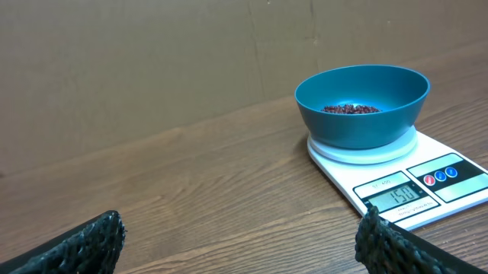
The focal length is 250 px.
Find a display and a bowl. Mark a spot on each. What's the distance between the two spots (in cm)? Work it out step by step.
Display: pixel (400, 195), depth ≈ 27.0 cm
Bowl: pixel (390, 87), depth ≈ 37.1 cm
Offset across the image ≈ 14.7 cm
Depth offset = 37.1 - 27.0 = 10.1 cm
Distance = √(offset across the image² + depth offset²) = √(14.7² + 10.1²) = 17.8 cm
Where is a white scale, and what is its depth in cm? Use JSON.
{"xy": [410, 177], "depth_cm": 28.6}
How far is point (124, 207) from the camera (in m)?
0.386
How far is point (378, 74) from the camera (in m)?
0.379
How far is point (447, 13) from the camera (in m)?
0.624
